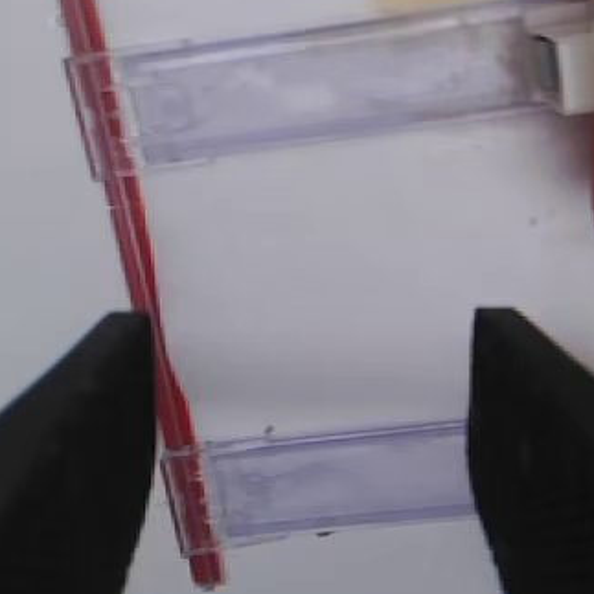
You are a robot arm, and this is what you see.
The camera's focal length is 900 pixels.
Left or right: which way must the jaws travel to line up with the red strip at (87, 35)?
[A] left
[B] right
[A] left
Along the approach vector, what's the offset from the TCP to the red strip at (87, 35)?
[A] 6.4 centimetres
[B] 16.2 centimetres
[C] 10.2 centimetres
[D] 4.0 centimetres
[B] 16.2 centimetres
